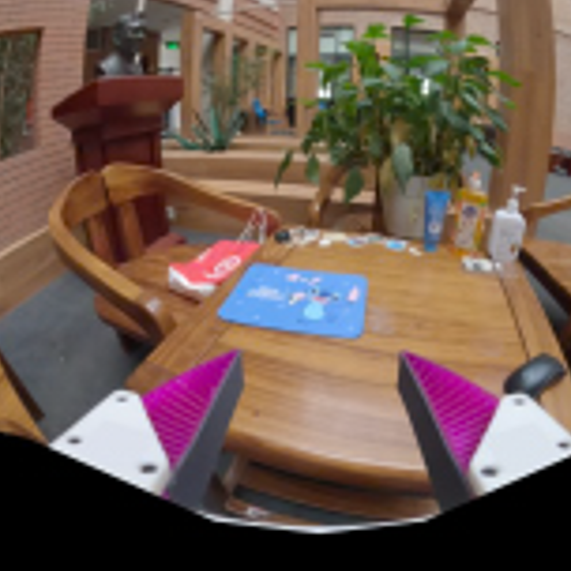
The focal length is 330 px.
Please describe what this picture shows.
A two-fingered gripper is positioned over a wooden table holding a blue mat, several bottles and a computer mouse, with a wooden chair, a leafy potted plant and brick walls around it.
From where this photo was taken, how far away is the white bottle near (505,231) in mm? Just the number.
687
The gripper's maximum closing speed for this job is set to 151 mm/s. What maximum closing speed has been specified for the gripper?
151 mm/s
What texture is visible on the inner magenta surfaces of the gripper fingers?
Parallel ridges
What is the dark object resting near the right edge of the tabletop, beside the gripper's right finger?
A black computer mouse
